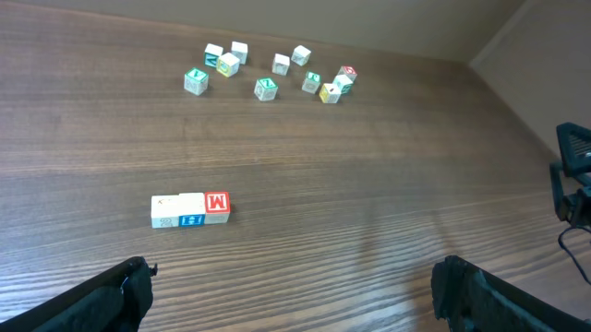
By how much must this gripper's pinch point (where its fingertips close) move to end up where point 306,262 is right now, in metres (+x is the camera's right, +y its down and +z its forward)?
(0.014, 0.095, 0.306)

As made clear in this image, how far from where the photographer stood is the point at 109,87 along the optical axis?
0.472 metres

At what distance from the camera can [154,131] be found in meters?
0.450

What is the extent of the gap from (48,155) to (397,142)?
22.96 inches

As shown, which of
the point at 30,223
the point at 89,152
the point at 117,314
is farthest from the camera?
the point at 89,152

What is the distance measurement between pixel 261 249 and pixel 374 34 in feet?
2.240

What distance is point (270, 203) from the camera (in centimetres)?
43.8

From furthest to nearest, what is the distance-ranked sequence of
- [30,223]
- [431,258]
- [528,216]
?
[528,216] > [431,258] > [30,223]

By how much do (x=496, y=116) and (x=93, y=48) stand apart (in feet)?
3.246

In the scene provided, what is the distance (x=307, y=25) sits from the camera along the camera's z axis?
2.397ft

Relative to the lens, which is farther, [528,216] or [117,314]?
[528,216]

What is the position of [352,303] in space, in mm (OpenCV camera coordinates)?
(73, 178, 387)

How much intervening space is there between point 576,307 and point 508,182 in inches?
10.36

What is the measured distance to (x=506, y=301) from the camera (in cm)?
6.6

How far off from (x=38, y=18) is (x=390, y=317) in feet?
2.417

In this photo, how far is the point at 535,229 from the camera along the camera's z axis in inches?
23.67

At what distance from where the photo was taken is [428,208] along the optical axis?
53.7cm

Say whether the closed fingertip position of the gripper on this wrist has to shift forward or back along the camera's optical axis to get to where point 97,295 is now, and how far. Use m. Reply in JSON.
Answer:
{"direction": "back", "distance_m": 0.024}

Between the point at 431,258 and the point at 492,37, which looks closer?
the point at 431,258

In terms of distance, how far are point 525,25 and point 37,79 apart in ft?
3.912

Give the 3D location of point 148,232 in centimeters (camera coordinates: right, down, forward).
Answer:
(-17.8, 8.0, 35.8)

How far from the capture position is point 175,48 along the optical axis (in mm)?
580

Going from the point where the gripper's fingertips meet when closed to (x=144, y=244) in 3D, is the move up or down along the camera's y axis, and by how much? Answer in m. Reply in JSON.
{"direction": "down", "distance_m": 0.058}

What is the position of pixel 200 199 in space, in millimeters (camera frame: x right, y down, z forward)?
(-119, 41, 373)

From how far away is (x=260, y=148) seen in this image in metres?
0.496

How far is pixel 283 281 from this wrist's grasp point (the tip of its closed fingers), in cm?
30.3

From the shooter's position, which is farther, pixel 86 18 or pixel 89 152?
pixel 86 18
